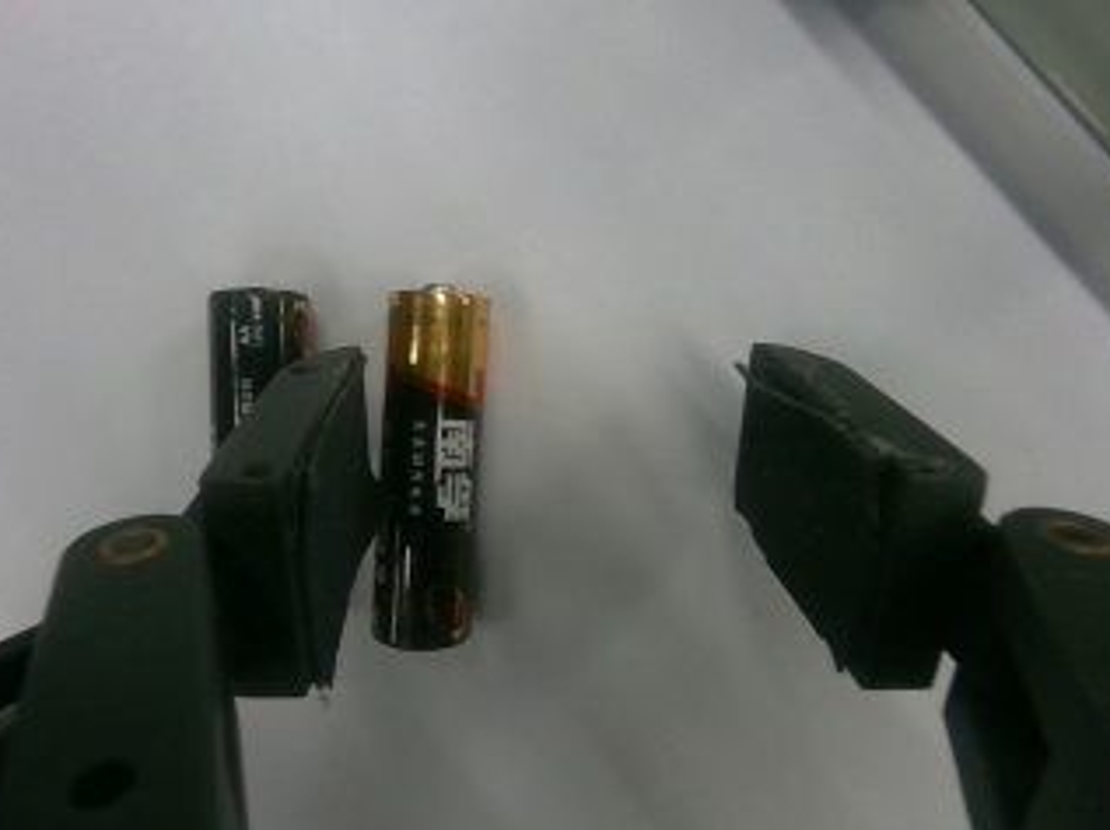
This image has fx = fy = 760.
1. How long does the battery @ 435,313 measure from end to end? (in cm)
About 5.0cm.
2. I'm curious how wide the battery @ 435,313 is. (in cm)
About 1.3cm.
